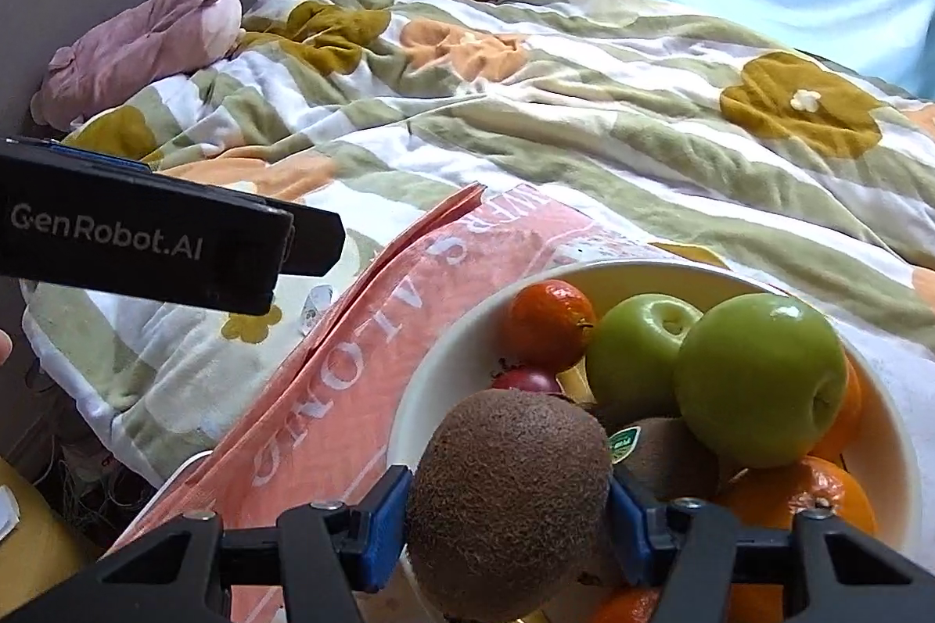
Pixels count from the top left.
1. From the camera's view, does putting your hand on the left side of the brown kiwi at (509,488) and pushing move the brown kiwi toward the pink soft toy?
no
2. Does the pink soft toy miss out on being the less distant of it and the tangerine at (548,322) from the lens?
yes
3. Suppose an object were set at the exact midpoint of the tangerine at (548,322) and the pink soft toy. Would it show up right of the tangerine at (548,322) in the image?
no
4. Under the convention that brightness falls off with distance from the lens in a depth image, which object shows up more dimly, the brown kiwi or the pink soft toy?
the pink soft toy
